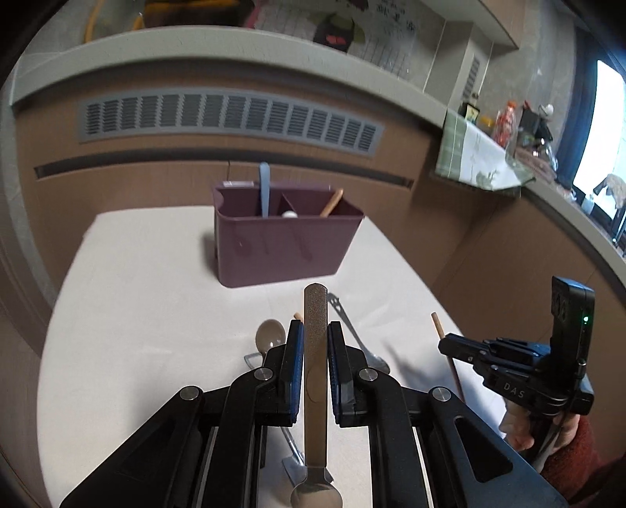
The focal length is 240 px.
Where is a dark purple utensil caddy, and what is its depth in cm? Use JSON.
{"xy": [285, 242], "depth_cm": 27.9}
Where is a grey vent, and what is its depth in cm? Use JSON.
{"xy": [231, 117], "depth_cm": 32.9}
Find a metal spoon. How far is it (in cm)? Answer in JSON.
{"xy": [315, 371], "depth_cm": 11.1}
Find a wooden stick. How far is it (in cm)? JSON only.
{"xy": [331, 203], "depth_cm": 34.6}
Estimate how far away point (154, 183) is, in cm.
34.9
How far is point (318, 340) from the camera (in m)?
0.118
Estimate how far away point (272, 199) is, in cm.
31.5
